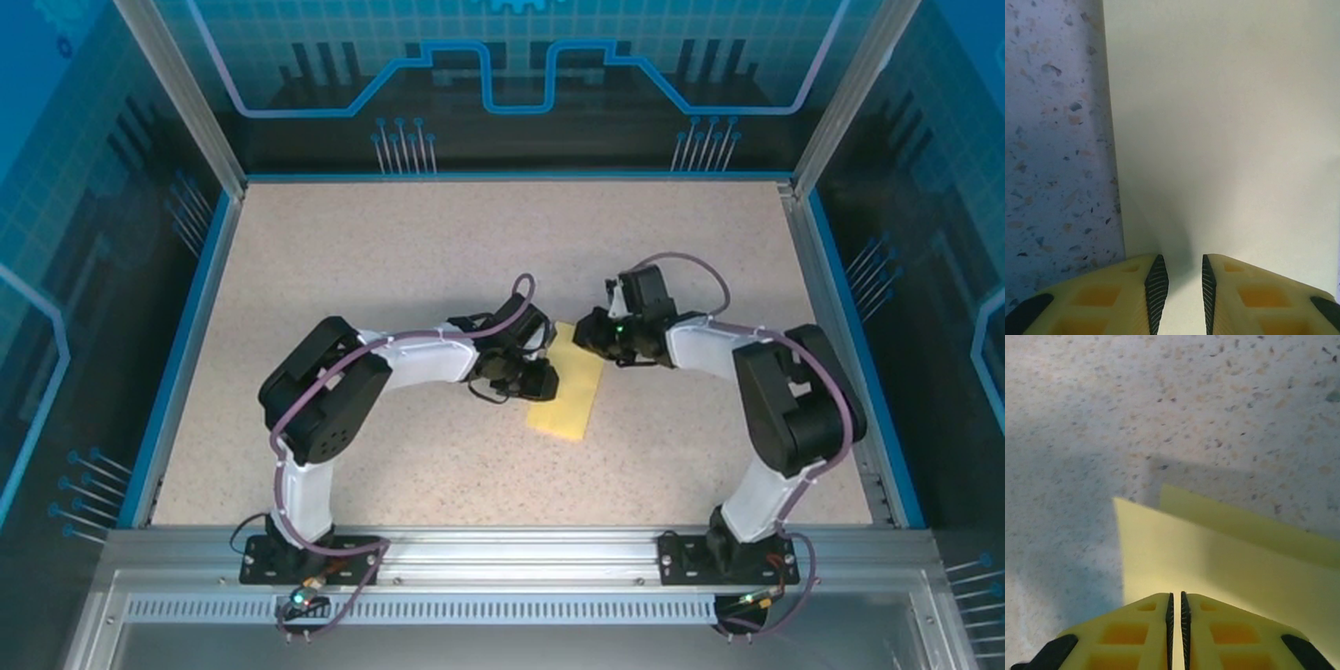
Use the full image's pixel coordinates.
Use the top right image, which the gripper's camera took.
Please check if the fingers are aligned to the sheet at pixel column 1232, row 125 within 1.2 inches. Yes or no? No.
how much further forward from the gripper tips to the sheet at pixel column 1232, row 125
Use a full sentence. Ignoring sideways offset, the sheet at pixel column 1232, row 125 is ahead of the fingertips along the gripper's pointing direction by 26 millimeters.
